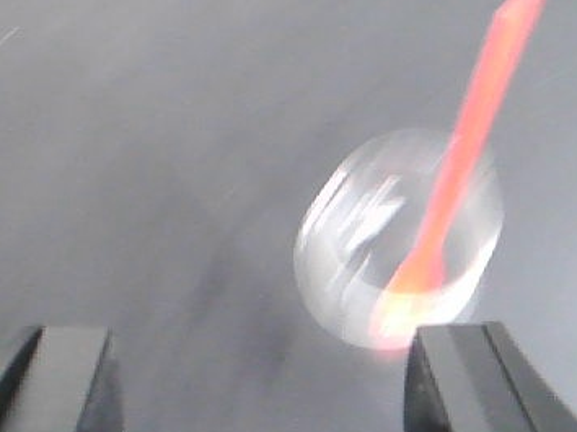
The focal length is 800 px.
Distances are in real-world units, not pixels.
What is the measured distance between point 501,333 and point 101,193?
281 mm

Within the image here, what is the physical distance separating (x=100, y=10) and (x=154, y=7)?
30 millimetres

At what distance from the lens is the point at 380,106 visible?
35.2 centimetres

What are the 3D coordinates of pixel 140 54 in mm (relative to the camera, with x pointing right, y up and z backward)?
(-72, 79, -389)

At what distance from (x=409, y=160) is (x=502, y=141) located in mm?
39

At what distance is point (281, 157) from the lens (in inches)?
13.91

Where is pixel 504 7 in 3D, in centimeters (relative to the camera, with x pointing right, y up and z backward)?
(9.6, 9.3, -35.7)

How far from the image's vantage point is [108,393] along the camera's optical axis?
10.4cm

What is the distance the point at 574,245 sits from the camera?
31.5cm

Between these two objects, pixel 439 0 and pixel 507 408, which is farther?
pixel 439 0

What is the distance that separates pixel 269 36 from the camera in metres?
0.38

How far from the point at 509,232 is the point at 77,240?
7.32 inches

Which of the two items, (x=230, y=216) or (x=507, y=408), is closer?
(x=507, y=408)

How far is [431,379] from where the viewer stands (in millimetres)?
102

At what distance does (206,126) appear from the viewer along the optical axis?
36.7 centimetres

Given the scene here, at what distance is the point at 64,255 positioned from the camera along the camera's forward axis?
359 mm

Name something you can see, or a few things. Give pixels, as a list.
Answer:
- red spoon (475, 119)
- small glass beaker (361, 246)

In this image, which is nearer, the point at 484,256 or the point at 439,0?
the point at 484,256
